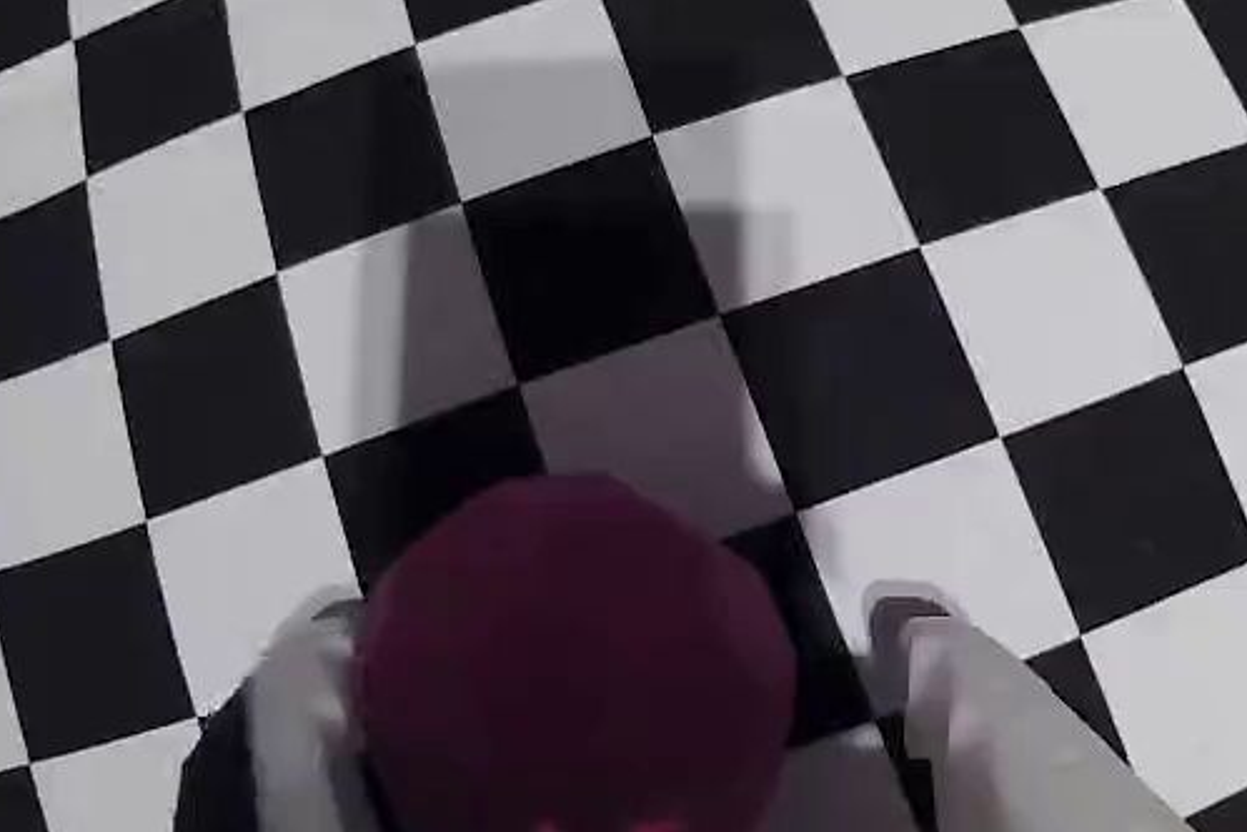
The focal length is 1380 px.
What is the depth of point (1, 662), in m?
0.119
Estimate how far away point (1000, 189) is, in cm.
13.6
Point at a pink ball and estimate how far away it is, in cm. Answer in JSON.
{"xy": [574, 675], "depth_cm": 9.3}
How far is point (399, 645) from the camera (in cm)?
9.5
